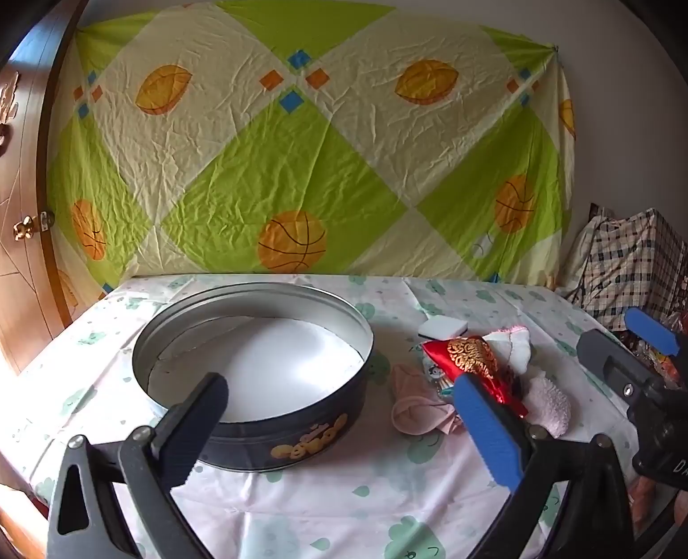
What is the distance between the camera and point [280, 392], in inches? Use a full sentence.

In camera coordinates, point [280, 392] has a depth of 10.6 in.

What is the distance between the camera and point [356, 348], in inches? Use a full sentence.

In camera coordinates, point [356, 348] has a depth of 13.3 in.

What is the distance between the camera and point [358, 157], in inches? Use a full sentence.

In camera coordinates, point [358, 157] has a depth of 19.5 in.

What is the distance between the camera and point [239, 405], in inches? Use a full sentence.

In camera coordinates, point [239, 405] has a depth of 9.6 in.

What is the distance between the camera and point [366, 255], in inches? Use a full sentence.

In camera coordinates, point [366, 255] has a depth of 23.7 in.

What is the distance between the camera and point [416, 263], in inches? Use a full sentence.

In camera coordinates, point [416, 263] has a depth of 24.6 in.

